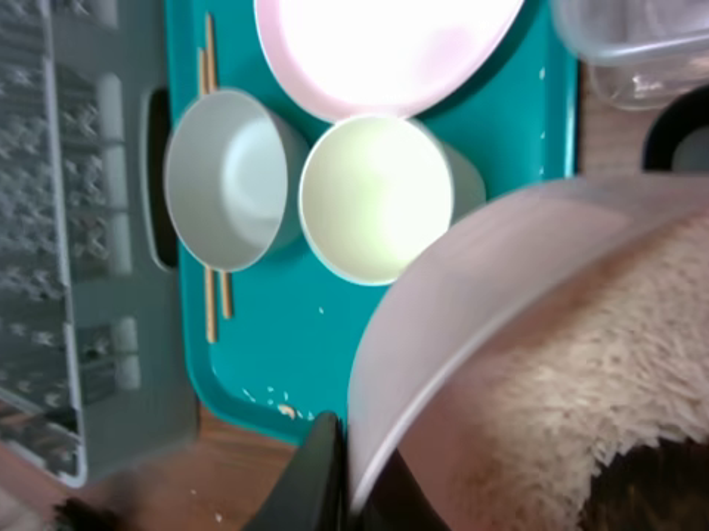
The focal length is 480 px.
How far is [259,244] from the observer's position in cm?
35.5

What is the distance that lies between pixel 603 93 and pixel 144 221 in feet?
1.087

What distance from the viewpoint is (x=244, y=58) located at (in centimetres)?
35.4

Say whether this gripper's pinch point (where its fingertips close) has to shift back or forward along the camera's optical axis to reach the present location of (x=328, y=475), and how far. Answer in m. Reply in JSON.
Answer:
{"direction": "back", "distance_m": 0.027}

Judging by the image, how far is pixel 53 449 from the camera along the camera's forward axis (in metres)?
0.417

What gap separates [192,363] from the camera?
1.340 ft

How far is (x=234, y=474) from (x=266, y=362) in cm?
12.4

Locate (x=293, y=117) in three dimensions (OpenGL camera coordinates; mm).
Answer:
(-43, 104, -334)

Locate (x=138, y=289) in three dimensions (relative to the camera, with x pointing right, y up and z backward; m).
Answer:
(-0.175, -0.020, -0.383)

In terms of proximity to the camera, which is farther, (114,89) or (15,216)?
(15,216)

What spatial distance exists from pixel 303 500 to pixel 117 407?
14.75 inches

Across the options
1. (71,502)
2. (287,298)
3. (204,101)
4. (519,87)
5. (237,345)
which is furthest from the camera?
(71,502)

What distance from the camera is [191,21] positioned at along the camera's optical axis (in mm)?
379

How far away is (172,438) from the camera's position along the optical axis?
42.0cm

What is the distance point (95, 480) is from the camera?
37.1 centimetres

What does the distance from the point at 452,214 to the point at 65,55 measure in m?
0.304

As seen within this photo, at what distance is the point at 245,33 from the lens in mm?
351

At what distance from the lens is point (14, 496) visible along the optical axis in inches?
27.45

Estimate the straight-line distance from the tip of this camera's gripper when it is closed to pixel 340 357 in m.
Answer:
0.242

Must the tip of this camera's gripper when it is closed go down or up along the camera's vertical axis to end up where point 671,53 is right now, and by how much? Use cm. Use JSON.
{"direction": "up", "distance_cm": 10.0}

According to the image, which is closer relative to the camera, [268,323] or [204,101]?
[204,101]

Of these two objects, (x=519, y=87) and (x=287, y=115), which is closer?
(x=519, y=87)

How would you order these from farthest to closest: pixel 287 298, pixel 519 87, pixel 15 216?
pixel 15 216 > pixel 287 298 > pixel 519 87

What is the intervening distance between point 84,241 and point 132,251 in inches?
1.42

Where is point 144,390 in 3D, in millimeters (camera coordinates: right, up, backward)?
(-175, -104, -393)

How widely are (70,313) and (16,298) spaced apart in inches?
12.45

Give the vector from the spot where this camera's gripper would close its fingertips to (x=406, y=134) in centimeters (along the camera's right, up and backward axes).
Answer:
(2.5, 9.2, -11.6)
